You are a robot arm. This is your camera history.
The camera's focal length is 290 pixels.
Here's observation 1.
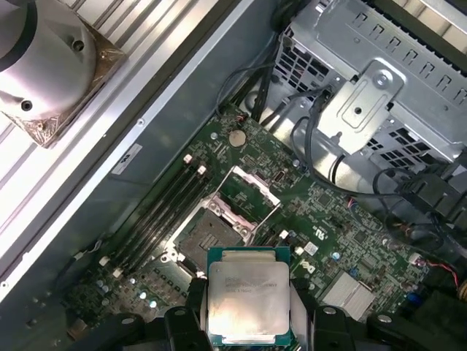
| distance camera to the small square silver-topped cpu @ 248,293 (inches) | 6 |
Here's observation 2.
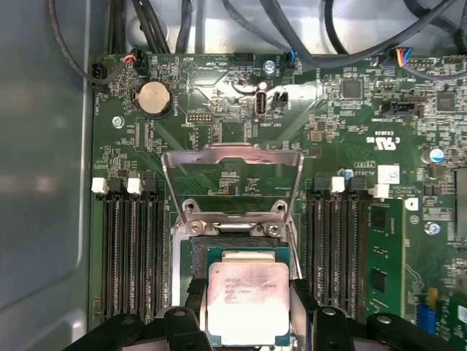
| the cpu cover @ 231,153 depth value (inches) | 7 |
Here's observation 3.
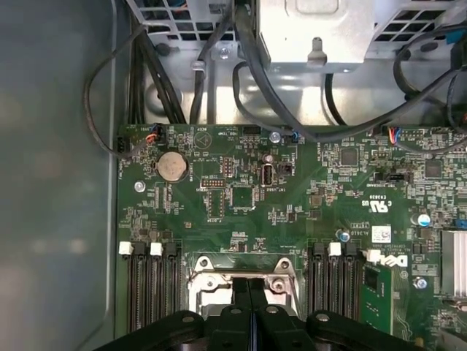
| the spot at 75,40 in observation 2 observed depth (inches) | 7 |
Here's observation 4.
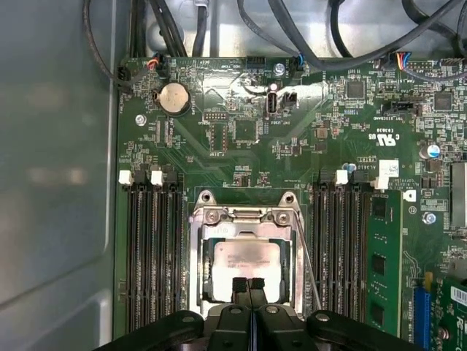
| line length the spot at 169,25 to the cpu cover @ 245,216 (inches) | 6 |
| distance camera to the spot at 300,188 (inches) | 8 |
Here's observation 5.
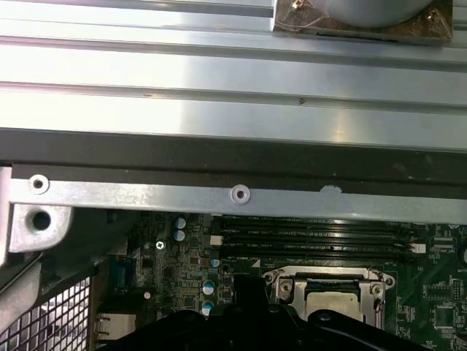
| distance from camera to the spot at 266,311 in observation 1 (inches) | 6 |
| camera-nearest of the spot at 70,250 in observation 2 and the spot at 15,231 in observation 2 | spot at 15,231 in observation 2 |
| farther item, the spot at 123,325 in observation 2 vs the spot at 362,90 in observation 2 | spot at 362,90 in observation 2 |
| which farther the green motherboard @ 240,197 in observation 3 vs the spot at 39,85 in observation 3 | green motherboard @ 240,197 in observation 3 |
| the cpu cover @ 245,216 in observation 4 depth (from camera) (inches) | 7 |
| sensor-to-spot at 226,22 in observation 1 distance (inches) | 8 |
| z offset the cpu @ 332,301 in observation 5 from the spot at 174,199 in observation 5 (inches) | 5 |
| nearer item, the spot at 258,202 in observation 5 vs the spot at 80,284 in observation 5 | spot at 258,202 in observation 5 |
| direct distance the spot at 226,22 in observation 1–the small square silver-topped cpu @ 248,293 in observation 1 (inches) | 7 |
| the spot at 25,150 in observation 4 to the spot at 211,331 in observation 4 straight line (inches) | 4 |
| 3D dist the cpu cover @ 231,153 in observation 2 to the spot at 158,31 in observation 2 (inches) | 4 |
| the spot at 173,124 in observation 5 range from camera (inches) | 10 |
